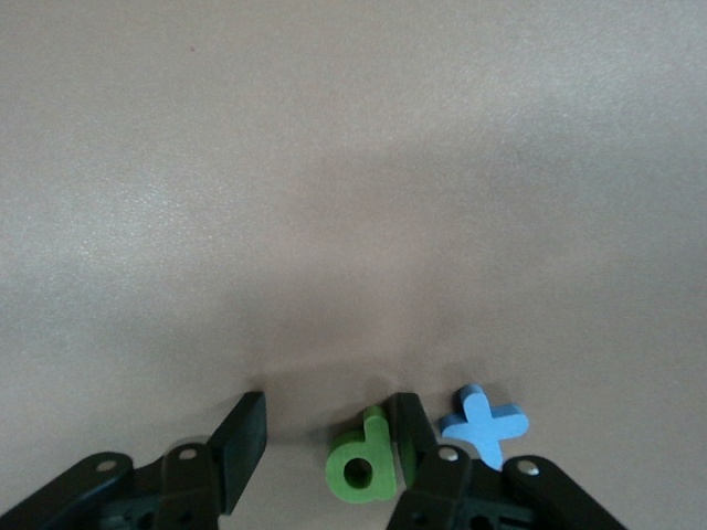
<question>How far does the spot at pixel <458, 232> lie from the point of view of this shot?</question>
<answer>The range from the camera to the spot at pixel <458, 232> is 14.3 cm.</answer>
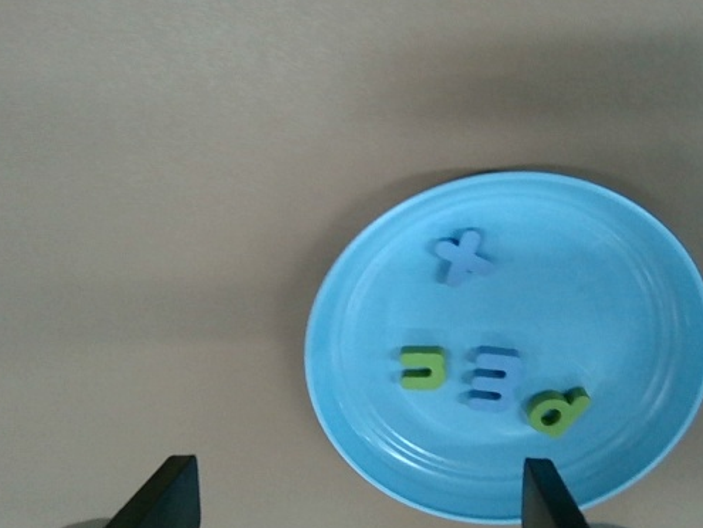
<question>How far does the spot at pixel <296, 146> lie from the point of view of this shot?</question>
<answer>The range from the camera to the spot at pixel <296, 146> is 27.0 cm.</answer>
